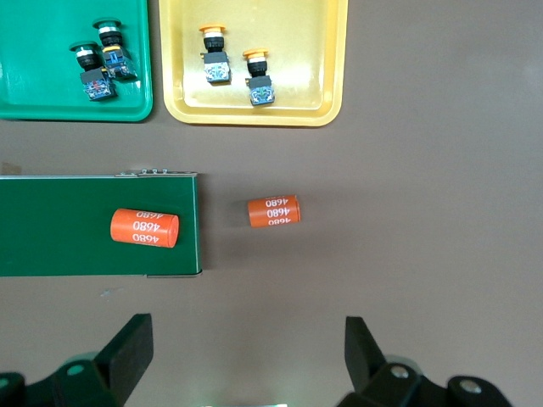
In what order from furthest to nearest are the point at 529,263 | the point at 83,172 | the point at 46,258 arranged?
the point at 529,263, the point at 83,172, the point at 46,258

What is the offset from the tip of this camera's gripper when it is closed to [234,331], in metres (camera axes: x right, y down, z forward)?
(-0.062, 0.176, 0.444)

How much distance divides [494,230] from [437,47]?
332 mm

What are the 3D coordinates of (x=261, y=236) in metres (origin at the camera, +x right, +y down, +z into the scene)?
(-0.021, 0.055, 0.568)

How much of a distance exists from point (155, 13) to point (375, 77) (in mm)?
346

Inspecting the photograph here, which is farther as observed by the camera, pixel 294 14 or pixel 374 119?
pixel 374 119

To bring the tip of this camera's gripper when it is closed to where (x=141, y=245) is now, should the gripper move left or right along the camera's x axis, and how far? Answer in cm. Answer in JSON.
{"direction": "left", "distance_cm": 18.8}

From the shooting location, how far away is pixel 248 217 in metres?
0.559

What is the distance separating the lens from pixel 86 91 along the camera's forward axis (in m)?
0.475

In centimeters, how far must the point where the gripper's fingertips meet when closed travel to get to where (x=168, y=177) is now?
35.1

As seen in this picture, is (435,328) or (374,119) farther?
(435,328)

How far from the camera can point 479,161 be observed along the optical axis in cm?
55.4

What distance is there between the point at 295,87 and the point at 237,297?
14.66 inches

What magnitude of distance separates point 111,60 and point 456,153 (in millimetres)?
556

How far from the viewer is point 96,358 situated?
0.380 ft

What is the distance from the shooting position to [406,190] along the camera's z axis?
1.837 feet

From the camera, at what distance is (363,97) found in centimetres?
52.1

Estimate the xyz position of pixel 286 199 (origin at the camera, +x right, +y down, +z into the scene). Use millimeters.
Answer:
(20, -9, 525)

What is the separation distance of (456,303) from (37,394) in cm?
67.5

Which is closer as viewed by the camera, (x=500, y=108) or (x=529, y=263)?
(x=500, y=108)

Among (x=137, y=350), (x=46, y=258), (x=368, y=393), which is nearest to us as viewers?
(x=368, y=393)

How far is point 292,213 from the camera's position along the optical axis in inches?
20.44

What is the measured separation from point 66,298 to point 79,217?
0.197m

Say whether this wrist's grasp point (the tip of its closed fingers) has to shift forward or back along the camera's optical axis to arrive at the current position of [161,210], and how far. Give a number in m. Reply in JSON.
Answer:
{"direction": "forward", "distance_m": 0.318}

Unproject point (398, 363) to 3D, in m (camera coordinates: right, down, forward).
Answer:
(0.041, 0.053, 0.108)

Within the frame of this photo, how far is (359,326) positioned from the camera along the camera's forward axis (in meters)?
0.134

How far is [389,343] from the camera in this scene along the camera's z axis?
62.8 cm
